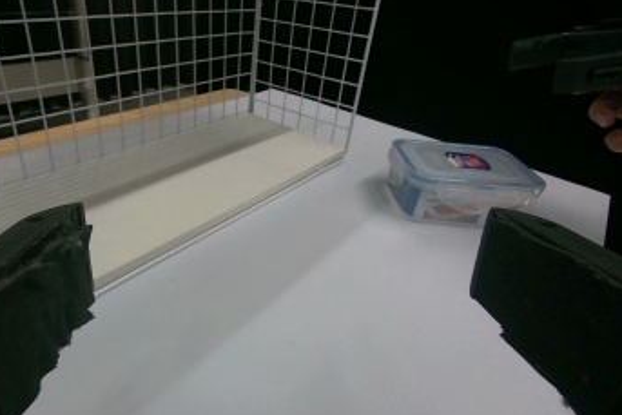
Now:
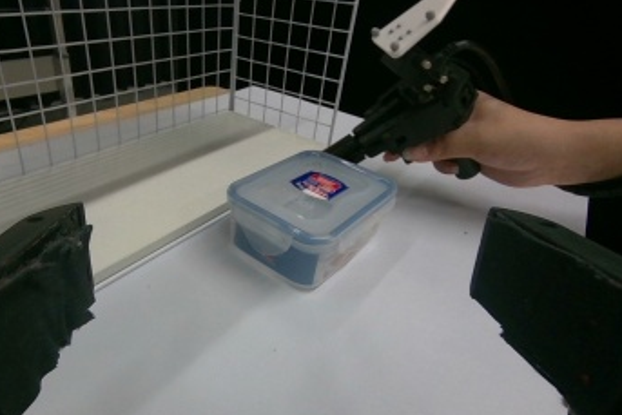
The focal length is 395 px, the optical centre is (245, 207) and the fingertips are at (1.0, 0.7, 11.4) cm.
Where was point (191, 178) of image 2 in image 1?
[211, 178]
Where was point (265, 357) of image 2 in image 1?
[280, 350]
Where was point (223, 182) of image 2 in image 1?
[242, 182]
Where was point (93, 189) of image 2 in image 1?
[117, 186]
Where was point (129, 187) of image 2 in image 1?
[152, 185]
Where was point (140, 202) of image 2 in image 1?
[162, 199]
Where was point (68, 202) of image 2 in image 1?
[82, 200]
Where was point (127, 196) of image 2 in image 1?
[150, 194]
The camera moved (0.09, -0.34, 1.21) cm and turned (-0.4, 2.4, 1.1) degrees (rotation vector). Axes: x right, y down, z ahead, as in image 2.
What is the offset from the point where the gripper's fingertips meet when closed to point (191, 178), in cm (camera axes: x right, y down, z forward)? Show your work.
Match in image 1: (211, 178)
Lens distortion: small
Corrected for the turn = (211, 178) rotated by (0.4, -2.4, -1.1) degrees = (194, 176)
Parallax in x = 194 - 191 = 3 px, too small to triangulate
Depth ≈ 37.2 cm
Right of the camera = (x - centre x) · depth / focal length = (191 - 245) · 37.2 / 395 = -5.1 cm
Down from the camera = (y - centre y) · depth / focal length = (178 - 207) · 37.2 / 395 = -2.7 cm
Offset = (right, down, depth) - fingertips = (-5.1, -2.7, 37.2) - (1.0, 0.7, 11.4) = (-6.1, -3.4, 25.8) cm
Would closing now pinch that exact spot? no
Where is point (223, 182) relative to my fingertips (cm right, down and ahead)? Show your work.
Match in image 1: (242, 182)
Lens distortion: small
Corrected for the turn = (242, 182) rotated by (0.4, -2.4, -1.1) degrees = (225, 179)
Parallax in y = 179 - 182 = -3 px, too small to triangulate
Depth ≈ 37.3 cm
Right of the camera = (x - centre x) · depth / focal length = (223 - 245) · 37.3 / 395 = -2.1 cm
Down from the camera = (y - centre y) · depth / focal length = (182 - 207) · 37.3 / 395 = -2.4 cm
Offset = (right, down, depth) - fingertips = (-2.1, -2.4, 37.3) - (1.0, 0.7, 11.4) = (-3.1, -3.1, 25.9) cm
Would closing now pinch that exact spot? no
